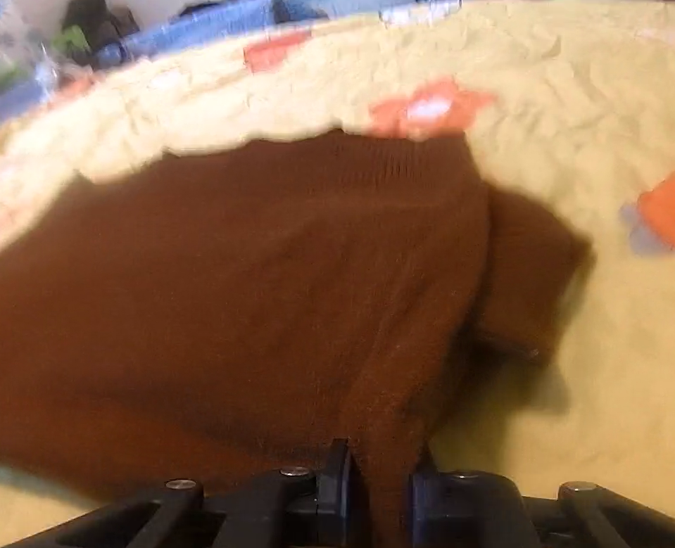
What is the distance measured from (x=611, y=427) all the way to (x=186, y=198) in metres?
0.249

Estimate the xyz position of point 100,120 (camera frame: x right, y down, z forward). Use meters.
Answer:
(-0.290, -0.192, 0.573)

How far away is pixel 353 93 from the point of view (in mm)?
401

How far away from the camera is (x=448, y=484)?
0.295ft

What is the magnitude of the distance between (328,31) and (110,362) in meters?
0.511

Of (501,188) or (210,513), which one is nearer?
(210,513)

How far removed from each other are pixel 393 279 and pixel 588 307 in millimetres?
76

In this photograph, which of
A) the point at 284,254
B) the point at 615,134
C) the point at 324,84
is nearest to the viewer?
the point at 284,254

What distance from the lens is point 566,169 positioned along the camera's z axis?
0.818 feet

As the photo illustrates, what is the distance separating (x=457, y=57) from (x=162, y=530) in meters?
0.429

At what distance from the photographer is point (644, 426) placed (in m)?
0.138

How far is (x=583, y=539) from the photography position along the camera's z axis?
0.065 m

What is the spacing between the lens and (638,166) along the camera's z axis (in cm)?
23.7

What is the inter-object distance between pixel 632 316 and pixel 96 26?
2.929 meters

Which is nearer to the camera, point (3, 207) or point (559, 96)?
point (559, 96)

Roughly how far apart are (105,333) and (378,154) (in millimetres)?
169

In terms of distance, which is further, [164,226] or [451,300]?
[164,226]

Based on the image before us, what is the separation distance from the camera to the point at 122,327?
0.687ft

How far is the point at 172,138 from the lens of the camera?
0.441 m

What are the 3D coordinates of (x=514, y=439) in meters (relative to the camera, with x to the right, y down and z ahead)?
(0.055, 0.051, 0.151)

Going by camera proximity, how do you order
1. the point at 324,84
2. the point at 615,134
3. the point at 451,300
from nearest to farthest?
1. the point at 451,300
2. the point at 615,134
3. the point at 324,84

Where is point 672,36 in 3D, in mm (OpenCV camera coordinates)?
(299, -230, 372)

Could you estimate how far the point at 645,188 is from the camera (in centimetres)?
22.2
